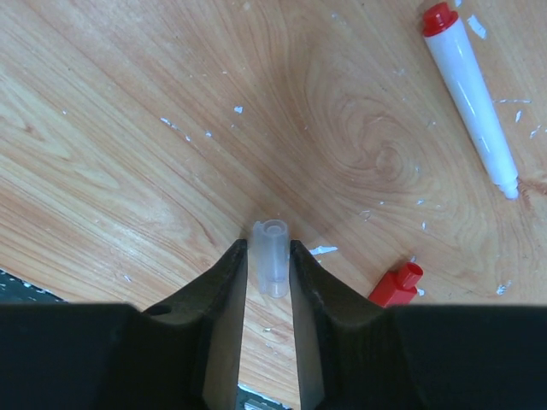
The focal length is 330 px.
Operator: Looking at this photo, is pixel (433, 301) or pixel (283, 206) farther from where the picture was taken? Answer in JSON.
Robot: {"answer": "pixel (433, 301)"}
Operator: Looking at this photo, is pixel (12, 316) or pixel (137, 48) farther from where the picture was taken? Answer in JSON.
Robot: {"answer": "pixel (137, 48)"}
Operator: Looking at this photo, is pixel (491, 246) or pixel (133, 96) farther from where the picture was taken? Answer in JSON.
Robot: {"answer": "pixel (491, 246)"}
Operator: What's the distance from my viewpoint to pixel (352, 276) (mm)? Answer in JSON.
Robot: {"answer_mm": 165}
